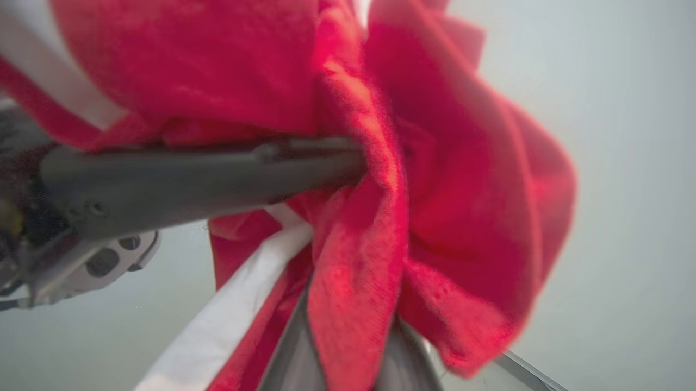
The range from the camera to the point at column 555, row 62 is 19.7 inches.
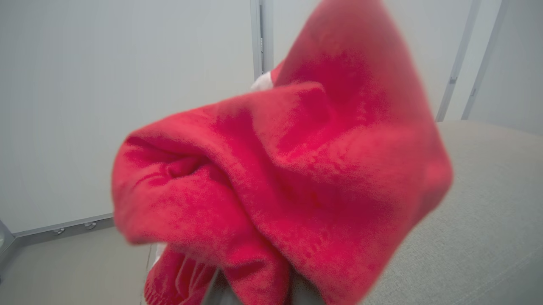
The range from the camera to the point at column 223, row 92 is 29.4 inches.
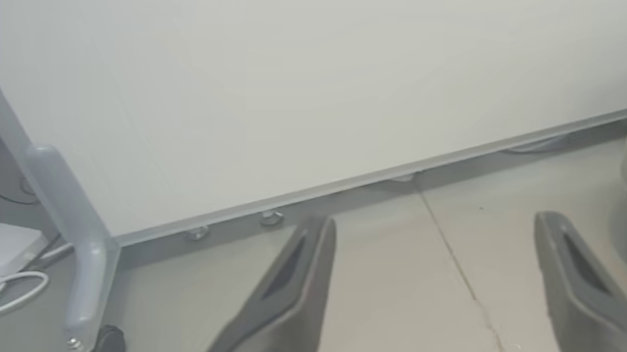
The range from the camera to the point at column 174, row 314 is 29.2 inches.
